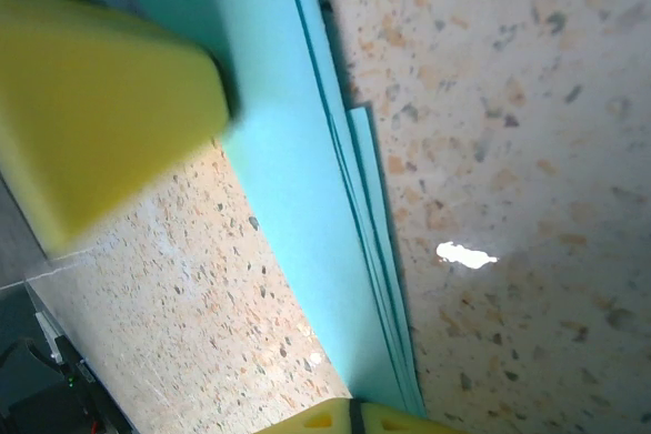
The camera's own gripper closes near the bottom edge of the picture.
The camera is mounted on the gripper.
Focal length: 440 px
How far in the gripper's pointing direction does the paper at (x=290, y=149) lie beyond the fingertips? about 0.01 m
